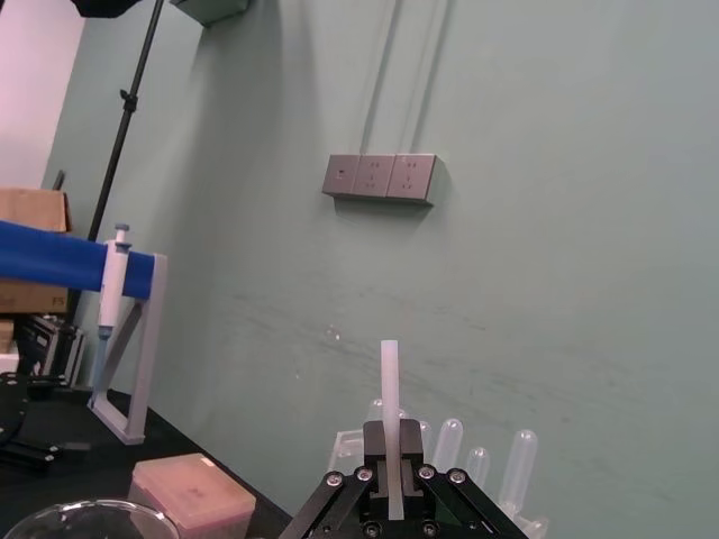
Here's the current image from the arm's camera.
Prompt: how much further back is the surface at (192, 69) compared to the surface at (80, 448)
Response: Approximately 108.5 centimetres.

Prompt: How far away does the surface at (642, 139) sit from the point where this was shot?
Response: Looks like 63.4 centimetres.

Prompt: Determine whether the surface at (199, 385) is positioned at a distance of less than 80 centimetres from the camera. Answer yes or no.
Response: No

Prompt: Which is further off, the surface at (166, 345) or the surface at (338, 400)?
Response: Looks like the surface at (166, 345).

